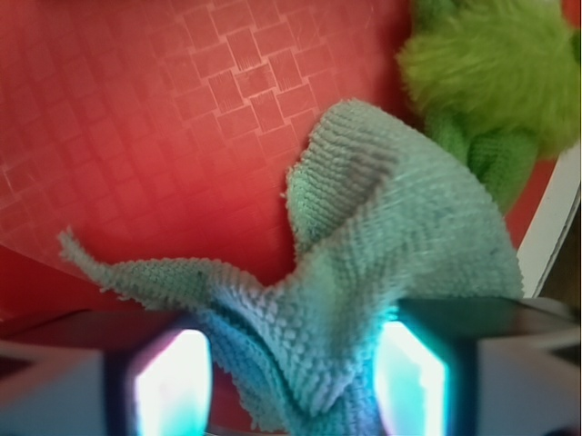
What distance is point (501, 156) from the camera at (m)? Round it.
0.07 m
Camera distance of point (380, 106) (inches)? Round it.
3 in
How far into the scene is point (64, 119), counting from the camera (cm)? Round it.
8 cm
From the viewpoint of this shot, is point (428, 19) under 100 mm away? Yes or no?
yes
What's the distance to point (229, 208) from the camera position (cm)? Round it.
9 cm
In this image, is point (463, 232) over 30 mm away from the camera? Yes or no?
yes
